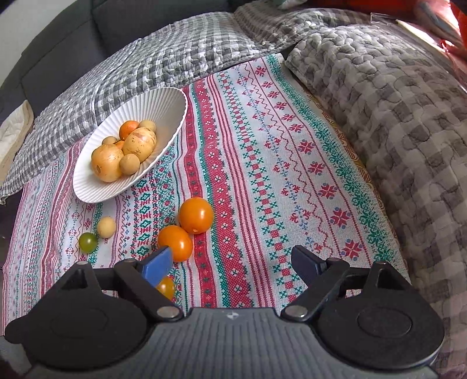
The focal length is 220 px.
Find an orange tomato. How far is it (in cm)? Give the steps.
Location: (172, 236)
Edges: (161, 229), (190, 255)
Span in pixels = √((190 − 161)² + (255 − 229)²) = 39 px
Physical span ≈ 3.5 cm
Depth = focal length × physical span / span in pixels = 220 × 3.5 / 39 = 19.7 cm
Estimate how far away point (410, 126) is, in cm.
13.4
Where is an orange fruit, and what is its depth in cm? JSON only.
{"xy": [130, 125], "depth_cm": 28.6}
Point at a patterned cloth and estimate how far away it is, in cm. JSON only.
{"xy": [399, 108], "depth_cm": 14.3}
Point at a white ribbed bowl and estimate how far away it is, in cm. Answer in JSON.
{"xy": [163, 105], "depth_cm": 30.0}
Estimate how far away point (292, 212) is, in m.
0.180
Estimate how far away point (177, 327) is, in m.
0.050
